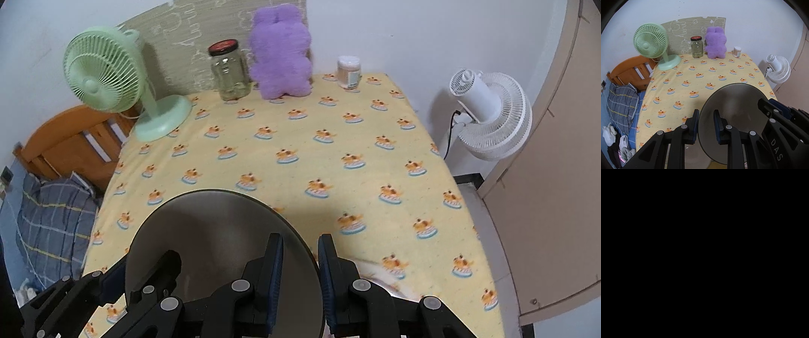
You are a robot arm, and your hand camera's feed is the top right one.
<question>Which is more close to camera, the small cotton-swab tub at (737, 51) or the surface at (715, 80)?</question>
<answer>It looks like the surface at (715, 80) is nearer.</answer>
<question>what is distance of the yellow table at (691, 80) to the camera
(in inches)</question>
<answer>The depth is 15.1 inches.</answer>
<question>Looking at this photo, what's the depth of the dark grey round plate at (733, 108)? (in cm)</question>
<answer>About 12.9 centimeters from the camera.</answer>
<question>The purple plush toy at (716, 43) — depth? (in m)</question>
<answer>Depth: 0.420 meters.</answer>
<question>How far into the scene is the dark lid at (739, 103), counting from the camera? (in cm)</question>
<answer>Roughly 12.7 centimeters.</answer>
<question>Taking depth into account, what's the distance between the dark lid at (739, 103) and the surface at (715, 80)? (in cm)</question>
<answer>Just about 26.7 centimeters.</answer>
